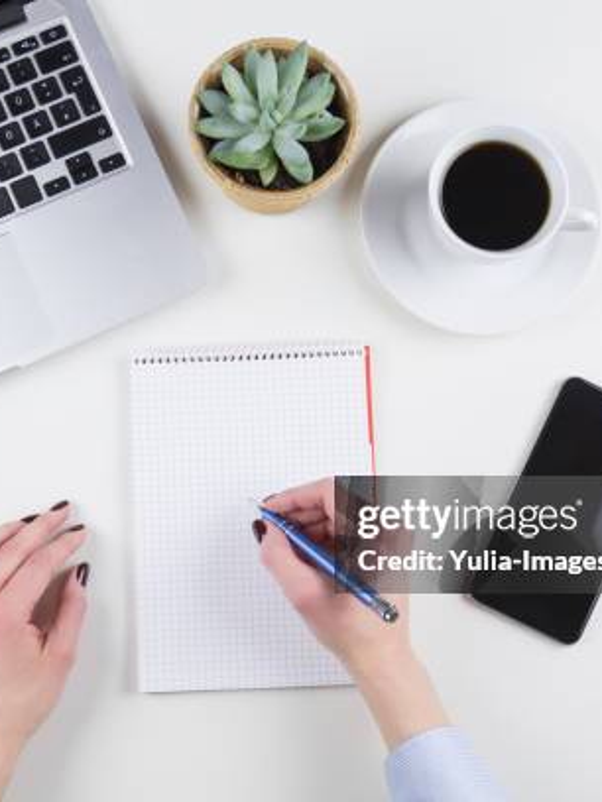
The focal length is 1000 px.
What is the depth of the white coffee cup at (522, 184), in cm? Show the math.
Edge pixels: (424, 216), (597, 216)
Actual size ≈ 13.6 cm
Apparent size = 597 - 424 = 173 px
Distance from the camera = focal length × actual size / apparent size = 1000 × 13.6 / 173 = 78.6 cm
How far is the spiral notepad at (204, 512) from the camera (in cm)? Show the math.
Edge pixels: (250, 345), (250, 689)
Actual size ≈ 30.0 cm
Apparent size = 689 - 345 = 344 px
Distance from the camera = focal length × actual size / apparent size = 1000 × 30.0 / 344 = 87.2 cm
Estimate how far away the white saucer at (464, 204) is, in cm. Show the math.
Edge pixels: (361, 218), (599, 218)
Actual size ≈ 20.3 cm
Apparent size = 599 - 361 = 238 px
Distance from the camera = focal length × actual size / apparent size = 1000 × 20.3 / 238 = 85.3 cm
